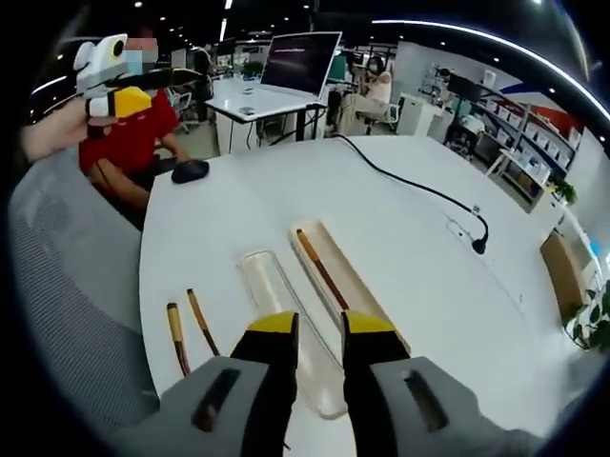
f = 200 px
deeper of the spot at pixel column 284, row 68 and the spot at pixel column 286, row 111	the spot at pixel column 284, row 68
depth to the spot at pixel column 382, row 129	293.7 cm
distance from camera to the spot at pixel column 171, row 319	18.6 cm
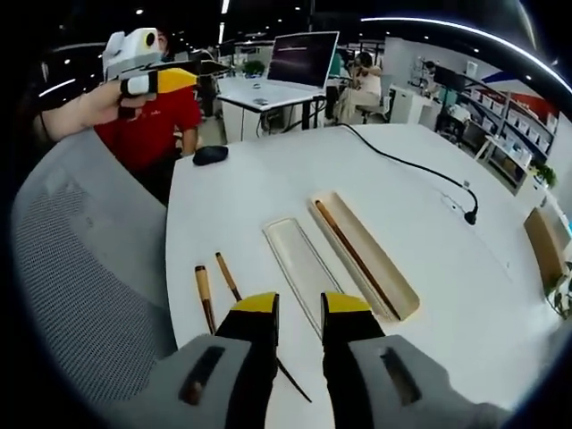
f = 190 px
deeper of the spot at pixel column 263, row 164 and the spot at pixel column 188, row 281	the spot at pixel column 263, row 164
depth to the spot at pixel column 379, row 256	24.6 cm
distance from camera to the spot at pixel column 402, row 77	325.2 cm
